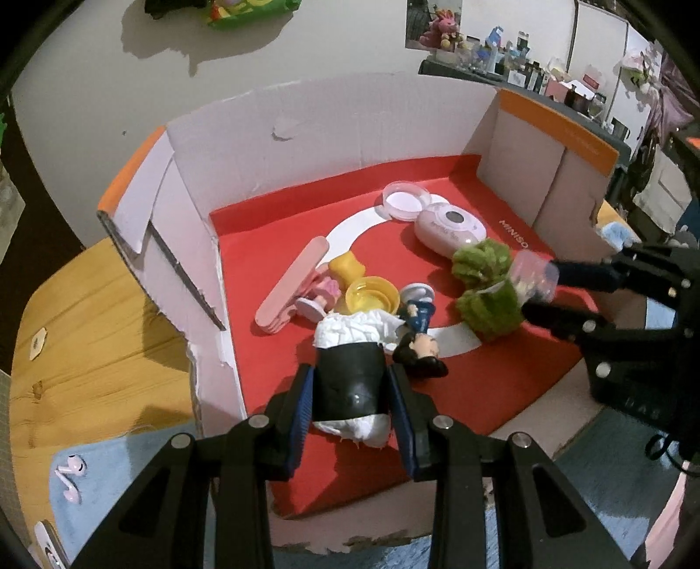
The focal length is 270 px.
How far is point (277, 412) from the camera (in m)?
0.09
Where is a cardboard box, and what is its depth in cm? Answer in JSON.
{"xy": [251, 145], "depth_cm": 15.1}
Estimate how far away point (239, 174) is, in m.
0.16
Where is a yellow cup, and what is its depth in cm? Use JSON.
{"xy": [368, 293], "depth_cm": 14.8}
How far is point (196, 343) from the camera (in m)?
0.11
